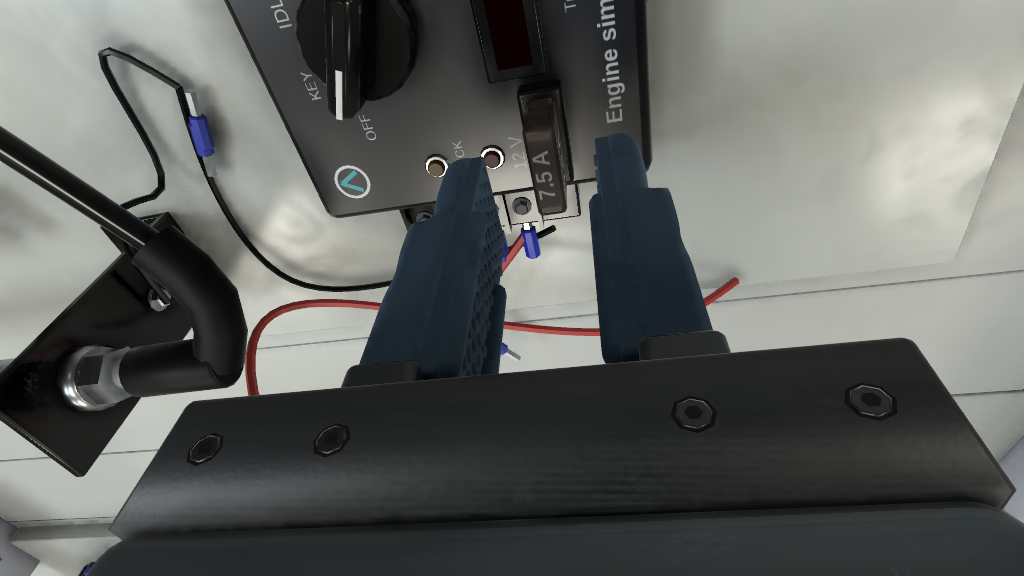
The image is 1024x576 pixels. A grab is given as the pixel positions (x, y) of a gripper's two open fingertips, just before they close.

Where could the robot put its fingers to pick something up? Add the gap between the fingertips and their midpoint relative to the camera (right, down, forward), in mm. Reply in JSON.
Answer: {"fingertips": [[498, 147], [600, 126]], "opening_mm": 33, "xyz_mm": [12, -49, 176]}

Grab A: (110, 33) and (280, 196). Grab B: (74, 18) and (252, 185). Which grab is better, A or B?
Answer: B

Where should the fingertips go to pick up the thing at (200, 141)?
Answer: [[137, 195], [190, 73]]

